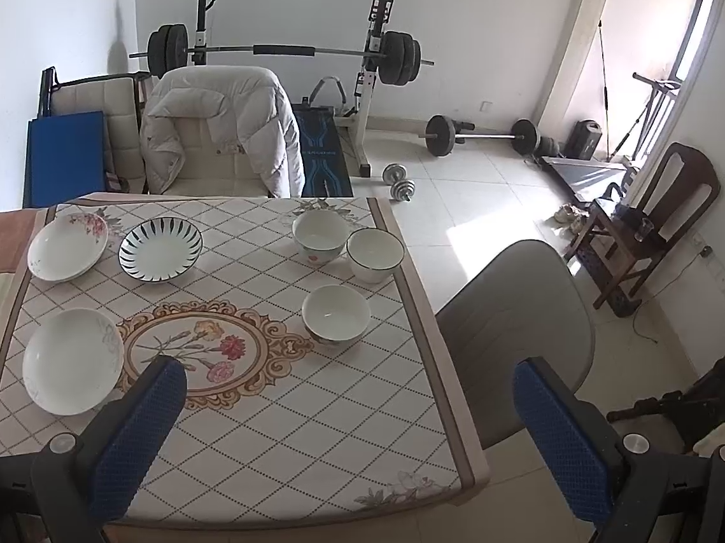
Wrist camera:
Quick check: the plain white bowl @ (336, 312) wider than 20 centimetres? Reply YES or NO. NO.
If you measured from the camera, would the white plate @ (74, 355) or the white jacket @ (244, 105) be closer? white plate
depth of the plain white bowl @ (336, 312)
Use cm. 69.1
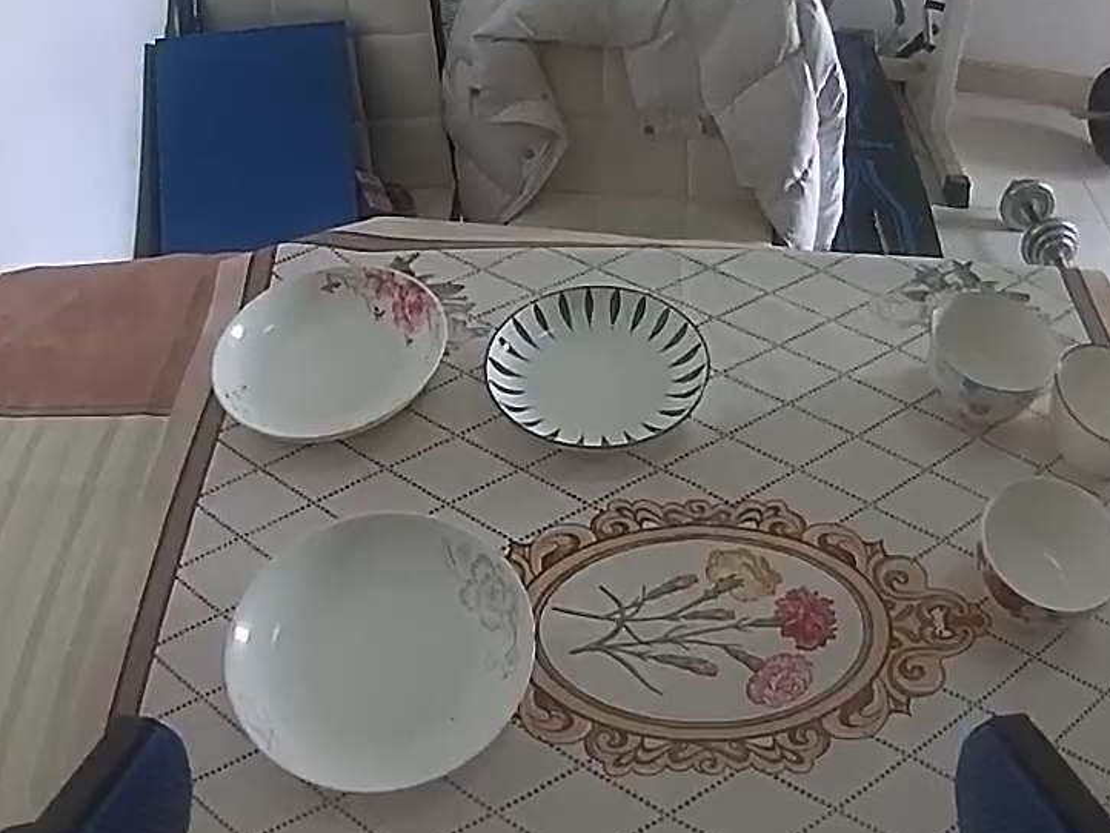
Quick check: the black-striped plate @ (594, 363) wider than 7.4 centimetres? Reply YES or NO. YES.
If you measured from the camera, would the black-striped plate @ (594, 363) or the plain white plate @ (380, 647) be closer? plain white plate
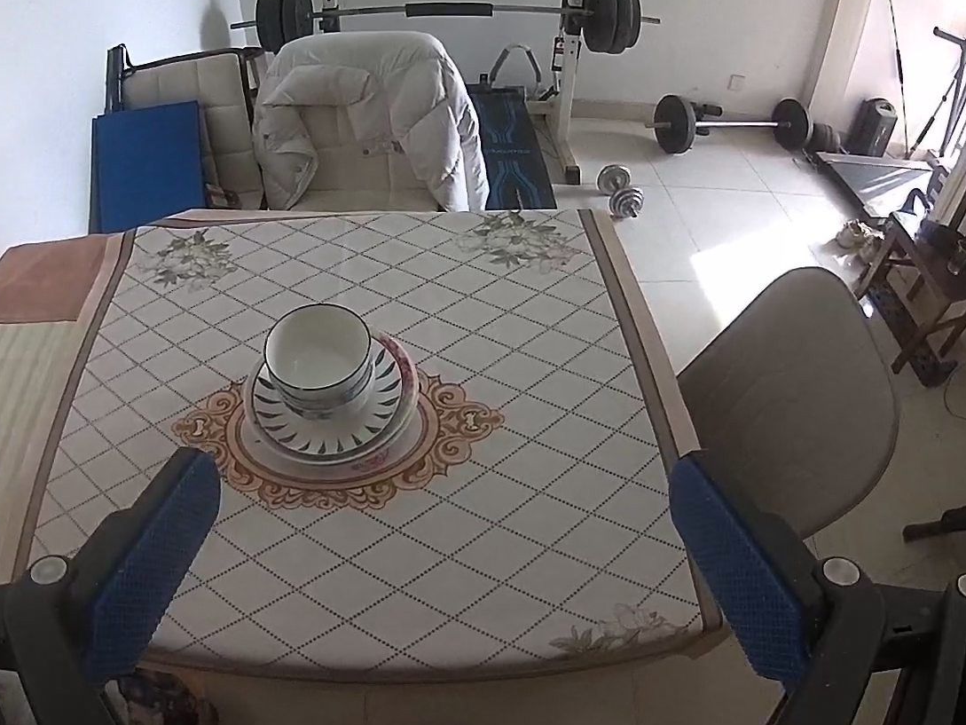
Quick check: the smaller white bowl @ (315, 349) wider than 5 centimetres? Reply YES or NO. YES.
If you measured from the camera, would the smaller white bowl @ (315, 349) or the white jacket @ (399, 88) be closer? smaller white bowl
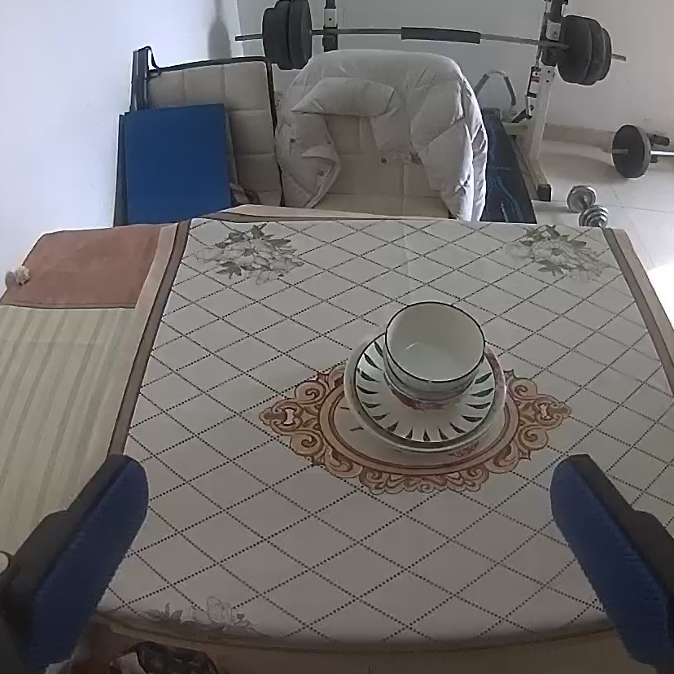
Quick check: the top bowl @ (435, 344) wider than 5.5 centimetres? Reply YES or NO. YES.
If you measured from the camera, would the top bowl @ (435, 344) or the white jacket @ (417, 102) be closer? top bowl
